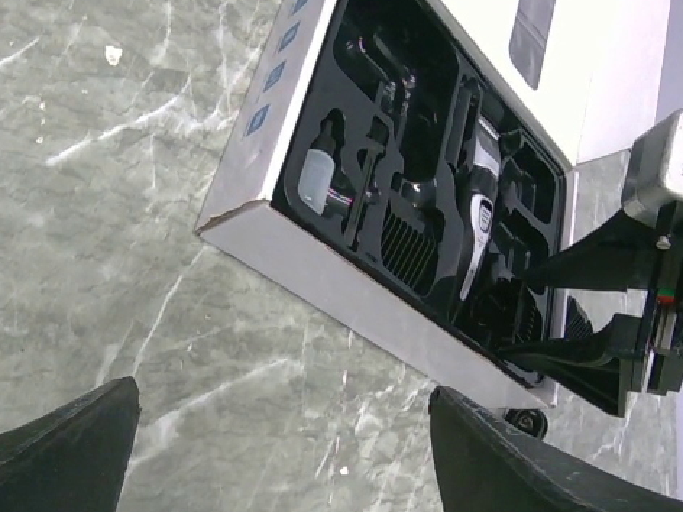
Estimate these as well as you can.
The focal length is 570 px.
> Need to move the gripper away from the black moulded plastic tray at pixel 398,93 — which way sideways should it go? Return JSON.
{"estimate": "left"}
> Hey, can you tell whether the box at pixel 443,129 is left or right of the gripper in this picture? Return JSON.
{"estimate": "right"}
